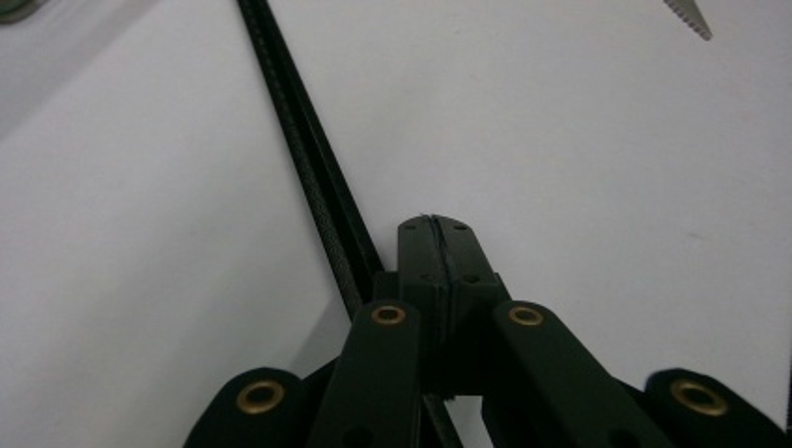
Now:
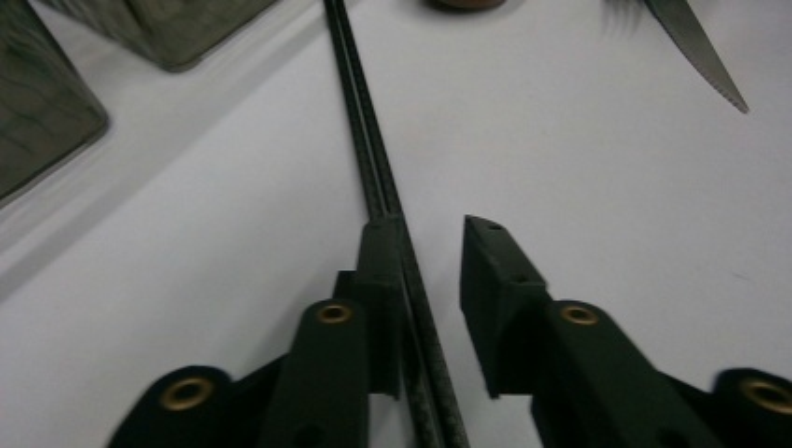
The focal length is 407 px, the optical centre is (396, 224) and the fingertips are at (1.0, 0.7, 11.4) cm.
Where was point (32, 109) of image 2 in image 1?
out of view
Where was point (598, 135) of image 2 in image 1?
[538, 76]
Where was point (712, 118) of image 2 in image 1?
[670, 48]
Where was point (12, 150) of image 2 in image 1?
out of view
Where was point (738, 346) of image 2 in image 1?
[690, 318]
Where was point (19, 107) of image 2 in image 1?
out of view
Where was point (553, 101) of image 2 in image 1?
[486, 37]
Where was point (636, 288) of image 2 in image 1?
[578, 259]
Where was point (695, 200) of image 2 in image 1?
[648, 148]
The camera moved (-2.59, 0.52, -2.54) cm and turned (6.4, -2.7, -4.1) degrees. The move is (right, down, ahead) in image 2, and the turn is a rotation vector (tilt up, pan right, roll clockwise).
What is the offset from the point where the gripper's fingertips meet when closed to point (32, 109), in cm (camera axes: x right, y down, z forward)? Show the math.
In image 1: out of view, so can't triangulate
Depth ≈ 13.4 cm
Right of the camera = (x - centre x) * depth / focal length = (32 - 396) * 13.4 / 407 = -12.0 cm
Down from the camera = (y - centre y) * depth / focal length = (109 - 224) * 13.4 / 407 = -3.8 cm
Offset = (right, down, depth) - fingertips = (-12.0, -3.8, 13.4) - (1.0, 0.7, 11.4) = (-13.0, -4.5, 2.0) cm
Would closing now pinch that exact spot? no
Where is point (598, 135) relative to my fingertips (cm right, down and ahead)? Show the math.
In image 1: (538, 76)
Lens distortion: small
With the camera's turn undone = (538, 76) rotated by (-6.4, 2.7, 4.1) degrees = (563, 134)
Disparity in x = 563 - 598 = -35 px
Pixels from centre = 563 - 396 = 167 px
Depth = (focal length * move right - pixels from centre * move ahead) / disparity = (407 * (-2.59) - 167 * (-2.54)) / (-35) = (-1054.13 - (-424.18)) / (-35) = -629.95 / (-35) = 18.0 cm
Right of the camera = (x - centre x) * depth / focal length = (598 - 396) * 18.0 / 407 = 8.9 cm
Down from the camera = (y - centre y) * depth / focal length = (135 - 224) * 18.0 / 407 = -3.9 cm
Offset = (right, down, depth) - fingertips = (8.9, -3.9, 18.0) - (1.0, 0.7, 11.4) = (7.9, -4.6, 6.6) cm
Would closing now pinch that exact spot? no
